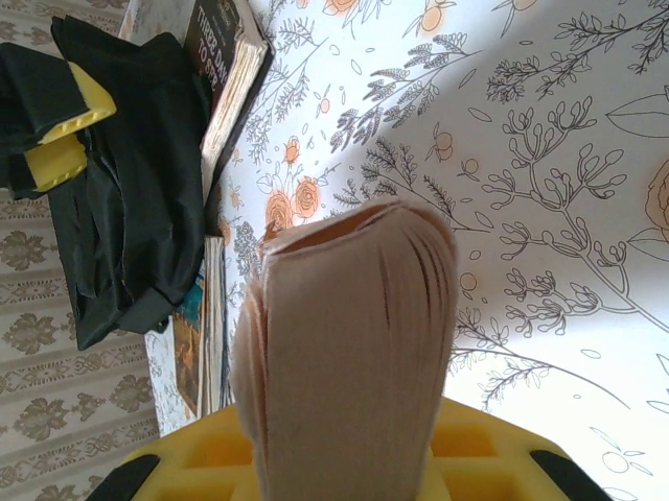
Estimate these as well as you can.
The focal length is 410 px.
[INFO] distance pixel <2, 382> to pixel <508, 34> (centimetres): 82.3
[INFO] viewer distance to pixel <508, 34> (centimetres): 17.0
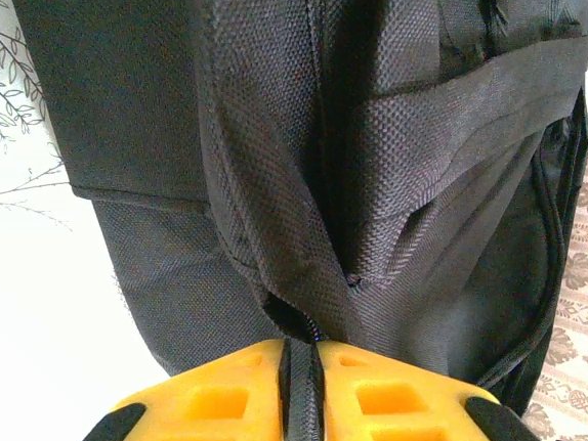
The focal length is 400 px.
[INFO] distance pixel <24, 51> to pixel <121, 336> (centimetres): 11.6
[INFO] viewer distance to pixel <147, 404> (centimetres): 6.5
